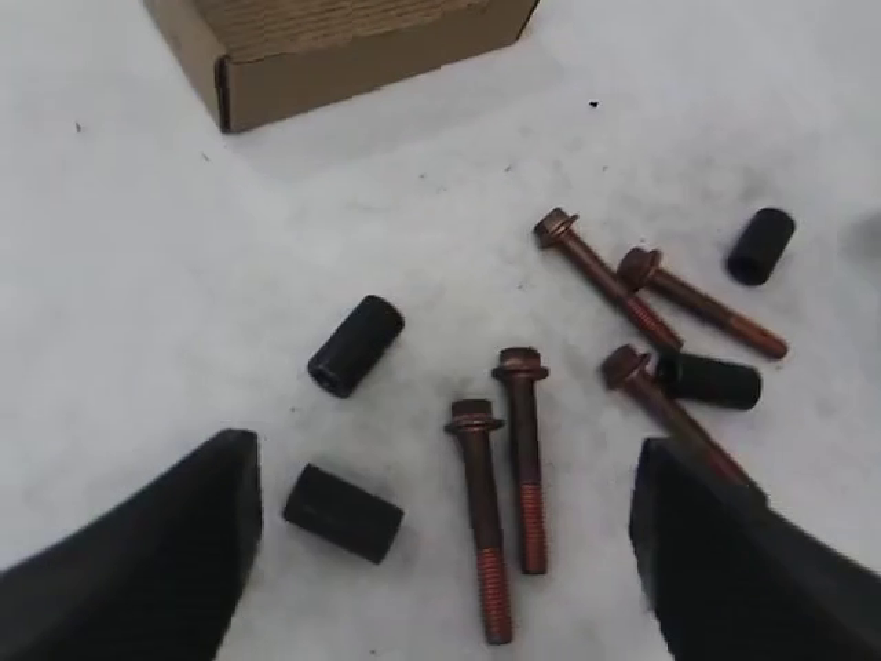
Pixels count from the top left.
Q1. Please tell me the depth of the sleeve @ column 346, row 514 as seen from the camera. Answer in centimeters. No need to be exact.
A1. 21 centimeters

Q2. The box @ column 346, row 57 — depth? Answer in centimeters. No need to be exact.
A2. 26 centimeters

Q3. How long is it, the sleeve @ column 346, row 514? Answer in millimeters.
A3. 34 millimeters

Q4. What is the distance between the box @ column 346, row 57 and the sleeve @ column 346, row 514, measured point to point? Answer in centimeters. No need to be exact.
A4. 17 centimeters

